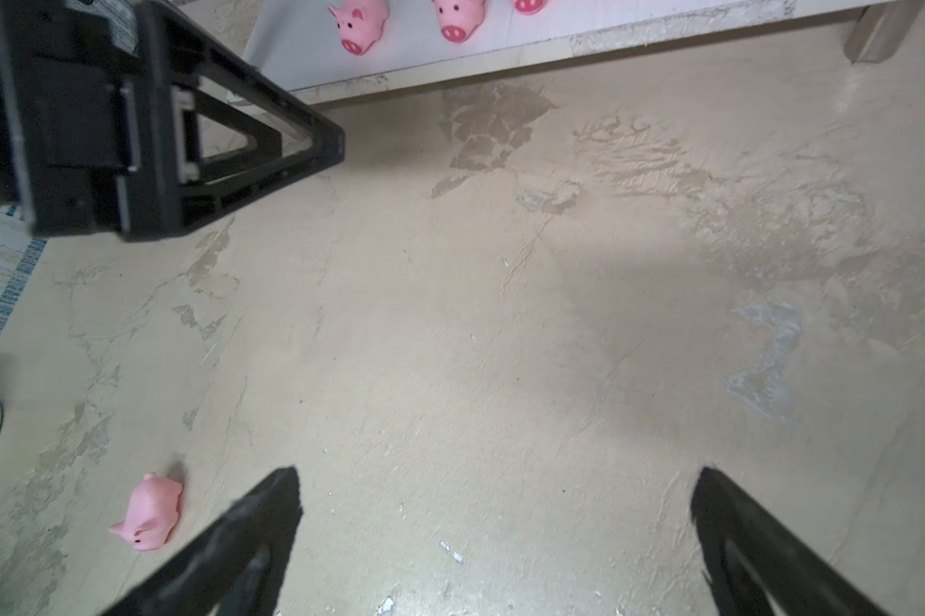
Quick check: the small pink plastic pig @ (153,503) wider than 0.7 in? Yes or no?
=> Yes.
Looking at this photo, what's the depth of the small pink plastic pig @ (153,503), in inches? No need to be exact. Tell me briefly.
=> 12 in from the camera.
